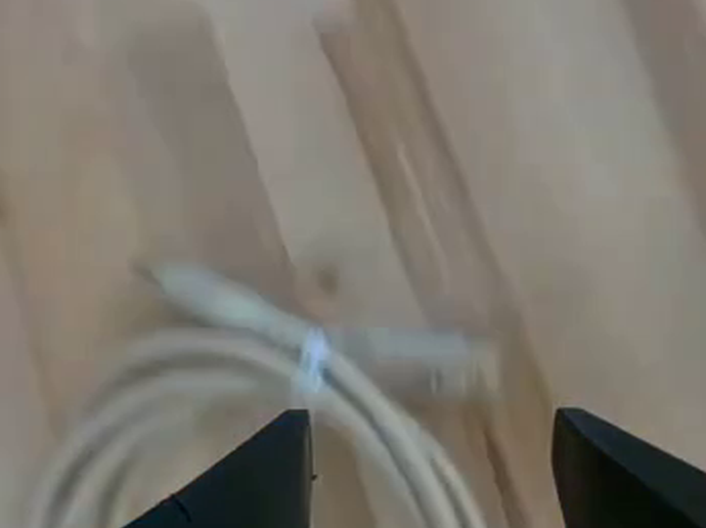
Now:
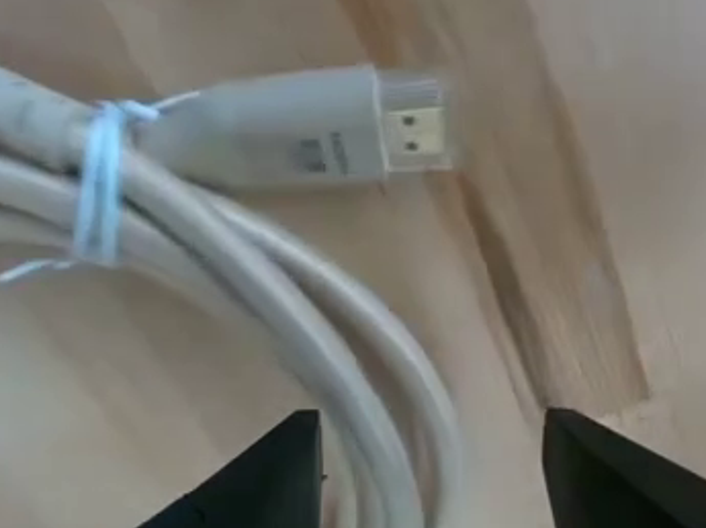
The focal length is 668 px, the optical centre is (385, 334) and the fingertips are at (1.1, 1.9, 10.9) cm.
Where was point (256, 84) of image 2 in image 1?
[398, 333]
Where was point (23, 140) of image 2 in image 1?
[276, 336]
